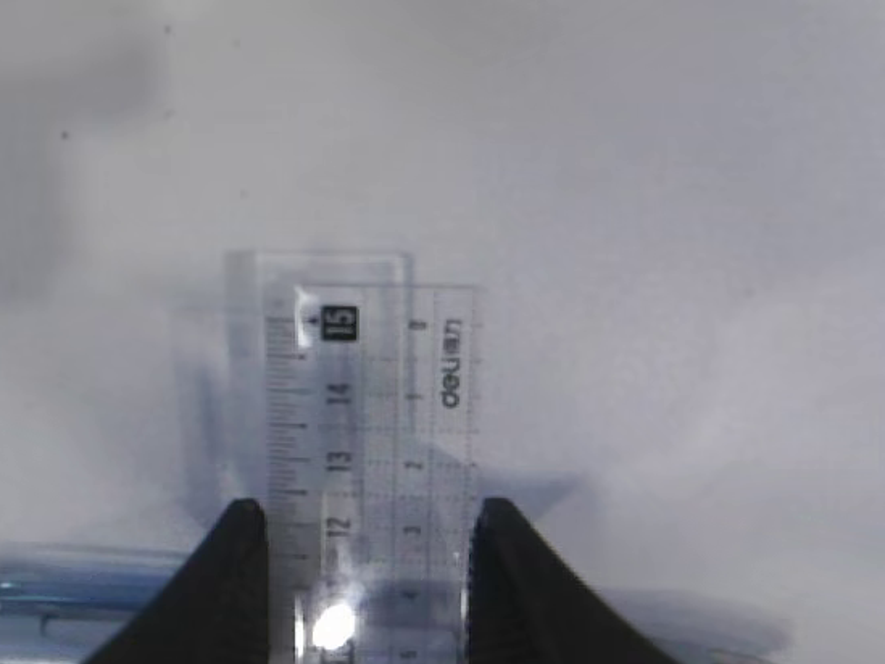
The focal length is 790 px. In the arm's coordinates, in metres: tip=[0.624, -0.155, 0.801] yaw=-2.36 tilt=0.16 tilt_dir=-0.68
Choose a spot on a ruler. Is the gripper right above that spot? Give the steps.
Ruler: pixel (371, 363)
Going straight down, the gripper lands at: (364, 522)
Offset right in the picture ≈ 0.001 m
Offset up in the picture ≈ 0.025 m
Picture right, in the arm's axes = (cos(yaw), sin(yaw)) = (cos(-2.36), sin(-2.36)) = (-0.710, -0.704)
Picture up, in the arm's axes = (-sin(yaw), cos(yaw)) = (0.704, -0.710)
Move = offset right · picture right + offset up · picture up = 0.001 · (-0.710, -0.704) + 0.025 · (0.704, -0.710) = (0.017, -0.018) m
Target = tip + move = (0.624, -0.155) + (0.017, -0.018) = (0.641, -0.173) m
Length of the move = √(0.017² + (-0.018)²) = 0.025 m
Lined up (within 0.02 m)? 0.025 ≥ 0.02, so no
